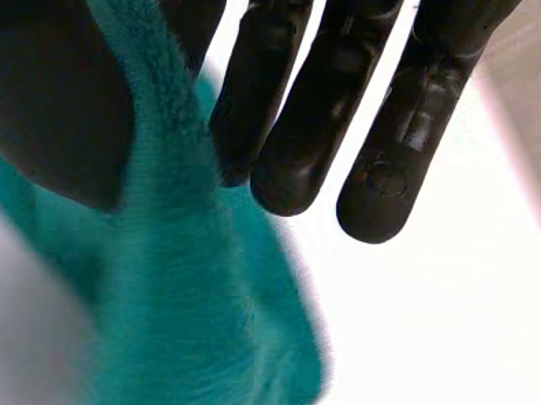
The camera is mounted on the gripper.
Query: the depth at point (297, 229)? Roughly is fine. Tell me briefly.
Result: The camera sees point (297, 229) at a depth of 39 cm.
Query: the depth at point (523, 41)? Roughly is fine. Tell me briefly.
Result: The camera sees point (523, 41) at a depth of 67 cm.
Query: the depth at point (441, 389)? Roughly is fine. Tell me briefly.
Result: The camera sees point (441, 389) at a depth of 44 cm.
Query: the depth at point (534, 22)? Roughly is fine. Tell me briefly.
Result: The camera sees point (534, 22) at a depth of 66 cm.
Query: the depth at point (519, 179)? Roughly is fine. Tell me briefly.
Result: The camera sees point (519, 179) at a depth of 69 cm.
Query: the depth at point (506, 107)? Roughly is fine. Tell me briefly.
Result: The camera sees point (506, 107) at a depth of 69 cm.
